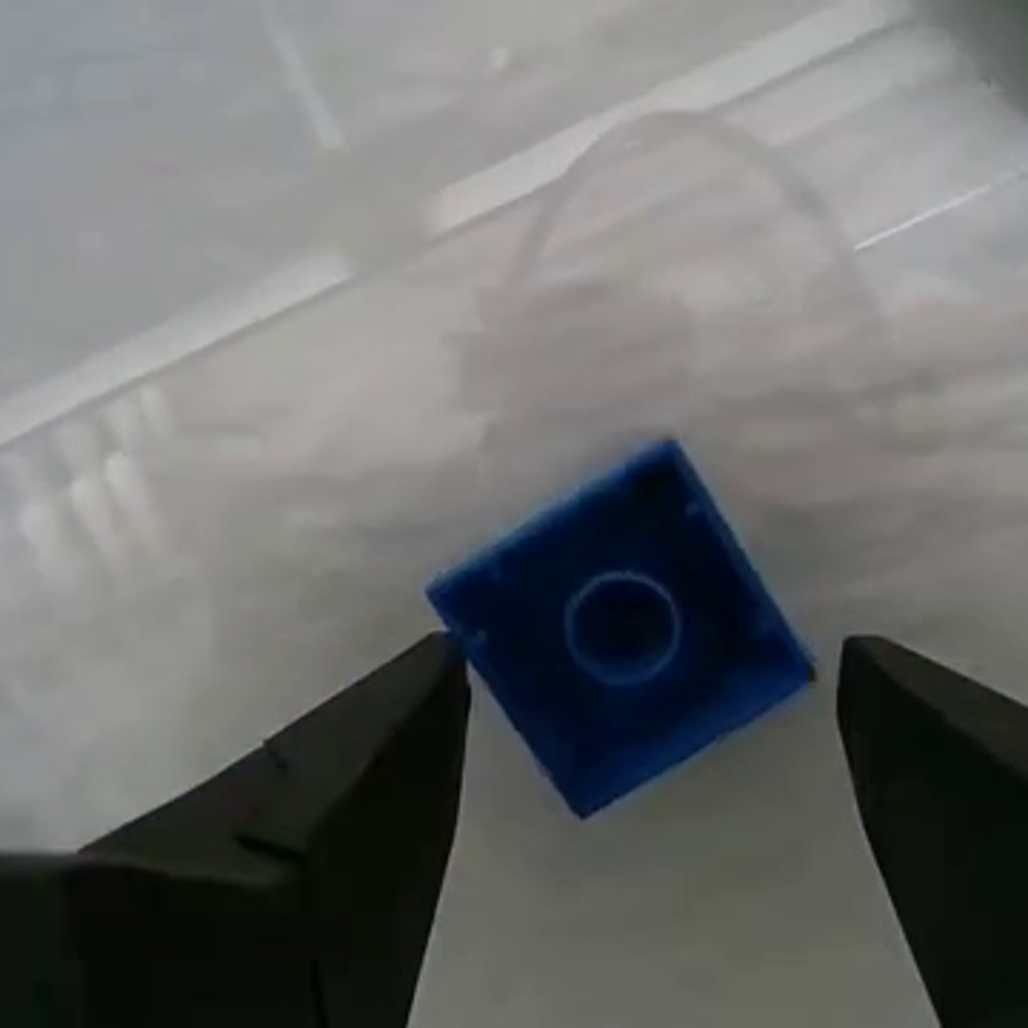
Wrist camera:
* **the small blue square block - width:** 3.8 centimetres.
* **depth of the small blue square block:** 12.4 centimetres.
